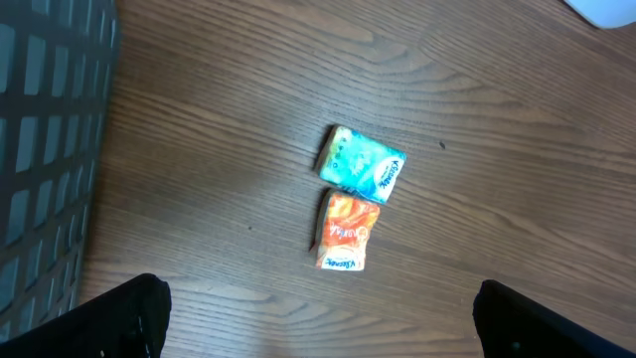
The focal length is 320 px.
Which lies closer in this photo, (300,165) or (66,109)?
(66,109)

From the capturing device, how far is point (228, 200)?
31.4 centimetres

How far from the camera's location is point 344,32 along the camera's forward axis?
0.305 meters

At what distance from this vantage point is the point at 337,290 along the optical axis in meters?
0.355

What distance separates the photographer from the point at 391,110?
0.327 metres

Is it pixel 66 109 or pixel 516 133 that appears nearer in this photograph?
pixel 66 109

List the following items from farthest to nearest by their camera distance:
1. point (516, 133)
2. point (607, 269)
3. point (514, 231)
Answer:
point (607, 269), point (514, 231), point (516, 133)

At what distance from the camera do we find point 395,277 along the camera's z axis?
365 millimetres

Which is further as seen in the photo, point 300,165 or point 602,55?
point 602,55

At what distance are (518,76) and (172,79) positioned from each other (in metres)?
0.352

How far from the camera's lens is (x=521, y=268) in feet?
1.301

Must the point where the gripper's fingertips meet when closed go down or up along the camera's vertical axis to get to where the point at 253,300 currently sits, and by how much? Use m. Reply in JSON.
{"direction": "down", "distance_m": 0.093}

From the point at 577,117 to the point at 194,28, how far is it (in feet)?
1.392

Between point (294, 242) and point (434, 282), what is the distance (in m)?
0.175

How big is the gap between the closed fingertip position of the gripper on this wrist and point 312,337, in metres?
0.301

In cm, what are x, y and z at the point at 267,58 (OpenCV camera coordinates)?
(-4.8, -11.2, 29.6)

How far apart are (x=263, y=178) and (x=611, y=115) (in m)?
0.413

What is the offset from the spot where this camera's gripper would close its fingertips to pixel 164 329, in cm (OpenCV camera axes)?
(-4.7, 1.3, 0.4)

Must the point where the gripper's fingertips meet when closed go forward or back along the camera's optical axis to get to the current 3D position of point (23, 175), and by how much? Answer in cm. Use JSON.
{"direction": "forward", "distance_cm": 5.8}

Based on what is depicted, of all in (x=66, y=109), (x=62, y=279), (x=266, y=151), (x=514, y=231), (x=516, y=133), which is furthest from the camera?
(x=514, y=231)

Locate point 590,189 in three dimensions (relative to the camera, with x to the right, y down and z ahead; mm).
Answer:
(335, 12, 394)

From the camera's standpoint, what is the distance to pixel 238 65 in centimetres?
29.3

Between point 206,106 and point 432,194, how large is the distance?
0.250 metres

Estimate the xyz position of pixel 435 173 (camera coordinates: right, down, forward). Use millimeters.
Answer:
(126, -7, 350)

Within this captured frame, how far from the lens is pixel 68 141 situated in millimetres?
198

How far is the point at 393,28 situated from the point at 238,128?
17.8 cm

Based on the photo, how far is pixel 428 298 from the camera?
0.379 meters
